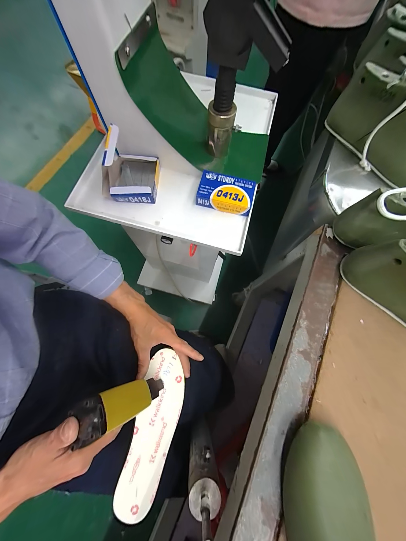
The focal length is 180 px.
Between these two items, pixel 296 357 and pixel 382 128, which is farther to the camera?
pixel 382 128

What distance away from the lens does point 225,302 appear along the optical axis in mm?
967

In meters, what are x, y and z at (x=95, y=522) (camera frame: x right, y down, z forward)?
(-0.444, 1.043, 0.752)

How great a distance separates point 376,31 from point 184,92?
379 millimetres

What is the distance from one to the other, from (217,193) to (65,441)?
424 millimetres

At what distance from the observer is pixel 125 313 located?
345 mm

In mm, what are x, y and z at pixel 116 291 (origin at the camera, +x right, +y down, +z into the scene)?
(-159, 39, 333)

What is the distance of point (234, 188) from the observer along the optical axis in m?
0.388

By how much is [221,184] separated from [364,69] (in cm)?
27.5

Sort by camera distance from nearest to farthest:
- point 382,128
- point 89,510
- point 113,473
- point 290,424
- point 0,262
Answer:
1. point 290,424
2. point 0,262
3. point 382,128
4. point 113,473
5. point 89,510

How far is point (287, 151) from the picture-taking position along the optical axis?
1084 millimetres

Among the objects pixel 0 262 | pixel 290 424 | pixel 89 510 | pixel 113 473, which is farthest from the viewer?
pixel 89 510

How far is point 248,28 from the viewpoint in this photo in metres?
0.276

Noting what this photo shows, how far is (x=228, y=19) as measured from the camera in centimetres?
25.1

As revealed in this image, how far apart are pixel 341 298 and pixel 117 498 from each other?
17.67 inches

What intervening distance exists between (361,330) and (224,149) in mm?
418

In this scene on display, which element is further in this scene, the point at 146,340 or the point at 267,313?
the point at 267,313

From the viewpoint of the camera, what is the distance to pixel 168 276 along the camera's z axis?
0.894 metres

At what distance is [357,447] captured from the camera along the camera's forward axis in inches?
8.00

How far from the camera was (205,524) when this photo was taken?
0.180m

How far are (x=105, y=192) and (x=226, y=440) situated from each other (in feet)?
2.209

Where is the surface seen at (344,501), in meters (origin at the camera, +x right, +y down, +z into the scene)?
(0.127, 0.206, 0.162)

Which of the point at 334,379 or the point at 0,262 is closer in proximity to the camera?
the point at 334,379
